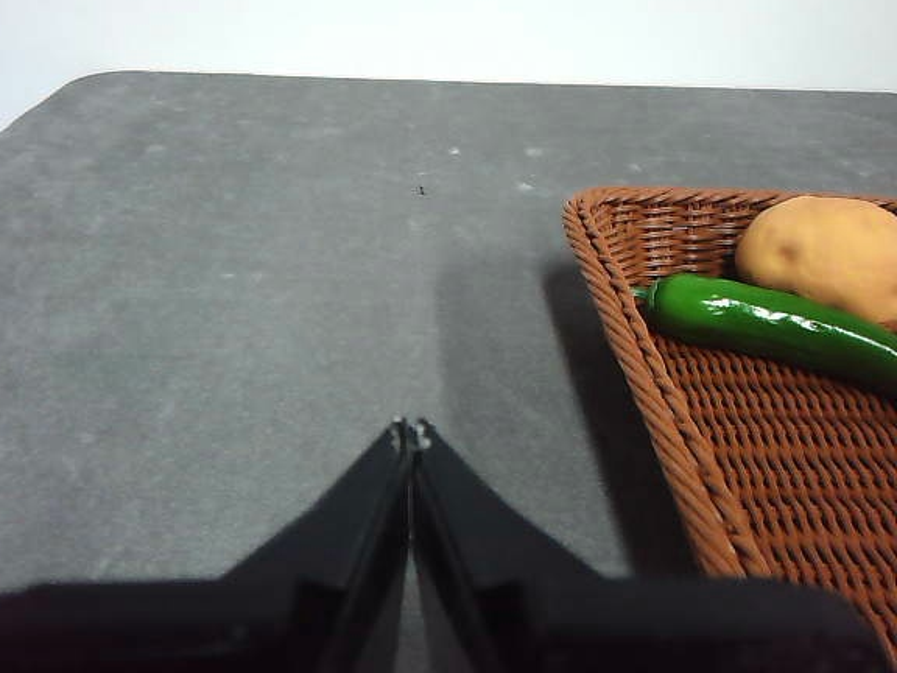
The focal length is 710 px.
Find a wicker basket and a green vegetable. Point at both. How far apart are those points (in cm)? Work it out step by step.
Wicker basket: at (777, 454), depth ≈ 28.2 cm
Green vegetable: at (721, 313), depth ≈ 32.5 cm
Offset across the image ≈ 5.5 cm
Depth offset = 32.5 - 28.2 = 4.3 cm
Total distance = √(offset across the image² + depth offset²) = √(5.5² + 4.3²) = 7.0 cm
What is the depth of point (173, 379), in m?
0.325
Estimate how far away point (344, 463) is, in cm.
28.5
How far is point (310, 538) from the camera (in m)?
0.087
